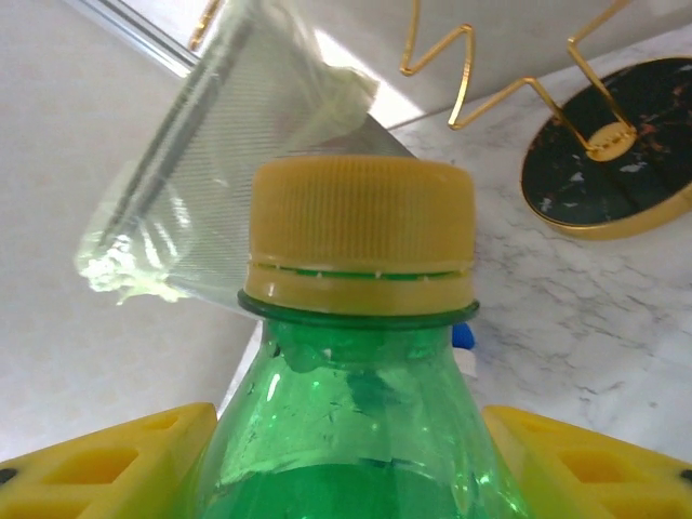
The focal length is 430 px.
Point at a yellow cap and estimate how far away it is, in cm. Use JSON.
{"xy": [357, 235], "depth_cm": 6.8}
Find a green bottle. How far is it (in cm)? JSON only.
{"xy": [351, 421], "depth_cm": 6.8}
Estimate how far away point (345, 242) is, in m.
0.069
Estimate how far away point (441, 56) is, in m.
0.500
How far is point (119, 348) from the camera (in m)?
0.674
